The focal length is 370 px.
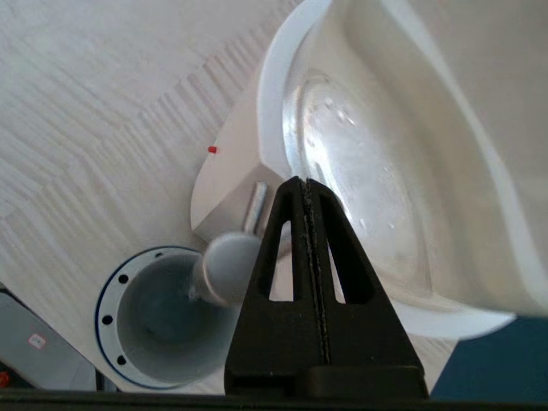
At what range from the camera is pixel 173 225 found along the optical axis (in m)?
0.355

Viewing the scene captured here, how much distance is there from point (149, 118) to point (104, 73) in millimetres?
62

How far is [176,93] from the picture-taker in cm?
38.3

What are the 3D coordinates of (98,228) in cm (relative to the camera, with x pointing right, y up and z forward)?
(-16.2, -2.1, 33.2)

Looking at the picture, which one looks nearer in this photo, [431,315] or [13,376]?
[431,315]

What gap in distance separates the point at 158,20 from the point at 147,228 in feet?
0.739

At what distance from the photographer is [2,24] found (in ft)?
1.106

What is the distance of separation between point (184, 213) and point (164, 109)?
11.0 cm

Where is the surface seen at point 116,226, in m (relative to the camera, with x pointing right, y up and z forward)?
(-0.148, -0.019, 0.338)

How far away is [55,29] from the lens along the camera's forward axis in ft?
1.157

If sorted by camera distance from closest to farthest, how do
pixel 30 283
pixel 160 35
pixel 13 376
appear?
pixel 30 283, pixel 160 35, pixel 13 376

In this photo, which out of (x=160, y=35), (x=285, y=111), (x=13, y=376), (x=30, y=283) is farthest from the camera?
(x=13, y=376)

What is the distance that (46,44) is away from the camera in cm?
34.7

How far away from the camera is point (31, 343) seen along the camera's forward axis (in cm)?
73.7

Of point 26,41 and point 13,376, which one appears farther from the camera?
point 13,376

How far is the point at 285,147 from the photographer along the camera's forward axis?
6.43 inches

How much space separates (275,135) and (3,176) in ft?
0.922

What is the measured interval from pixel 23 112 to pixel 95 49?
3.65 inches

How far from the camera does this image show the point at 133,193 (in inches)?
13.72

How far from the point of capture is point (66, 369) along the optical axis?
0.748 metres

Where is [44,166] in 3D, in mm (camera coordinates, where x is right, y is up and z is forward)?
(-209, 35, 326)

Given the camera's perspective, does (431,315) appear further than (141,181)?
No

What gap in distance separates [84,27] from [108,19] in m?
0.025
